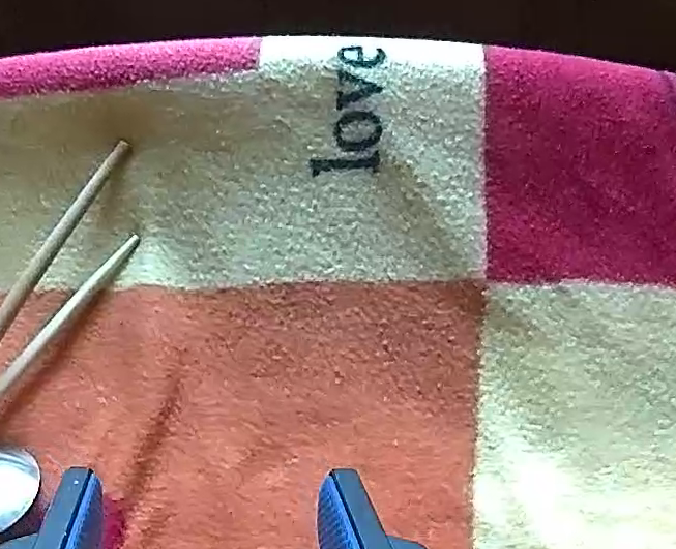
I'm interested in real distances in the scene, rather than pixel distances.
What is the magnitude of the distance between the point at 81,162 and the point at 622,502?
228 millimetres

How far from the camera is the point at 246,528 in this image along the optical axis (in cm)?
17.3

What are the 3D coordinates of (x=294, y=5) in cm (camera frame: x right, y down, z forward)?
(-4.8, -39.2, 87.5)

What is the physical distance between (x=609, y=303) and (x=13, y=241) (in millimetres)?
222

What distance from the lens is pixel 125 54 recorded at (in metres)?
0.235

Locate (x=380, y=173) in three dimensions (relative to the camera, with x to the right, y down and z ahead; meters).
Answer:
(0.015, -0.035, 0.223)

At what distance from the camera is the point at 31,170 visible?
231 millimetres

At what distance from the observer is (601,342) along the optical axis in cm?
20.4

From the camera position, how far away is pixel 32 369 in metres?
0.202

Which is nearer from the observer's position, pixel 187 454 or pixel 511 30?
pixel 187 454

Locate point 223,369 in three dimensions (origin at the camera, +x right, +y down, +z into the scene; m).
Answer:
(-0.037, 0.031, 0.203)

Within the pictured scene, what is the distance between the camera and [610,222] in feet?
0.714

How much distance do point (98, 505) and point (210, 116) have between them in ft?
0.531

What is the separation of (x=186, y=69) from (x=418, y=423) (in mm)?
153

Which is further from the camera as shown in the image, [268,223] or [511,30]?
[511,30]

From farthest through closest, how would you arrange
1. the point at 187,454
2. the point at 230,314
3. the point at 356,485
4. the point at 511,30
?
the point at 511,30, the point at 230,314, the point at 187,454, the point at 356,485

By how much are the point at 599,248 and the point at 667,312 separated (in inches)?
1.33

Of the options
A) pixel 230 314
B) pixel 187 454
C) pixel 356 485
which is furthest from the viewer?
pixel 230 314

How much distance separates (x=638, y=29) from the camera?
0.823 meters

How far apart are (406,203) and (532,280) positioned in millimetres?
51

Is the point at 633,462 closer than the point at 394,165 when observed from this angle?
Yes

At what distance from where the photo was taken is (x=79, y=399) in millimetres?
197

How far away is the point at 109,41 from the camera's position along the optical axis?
36.91 inches
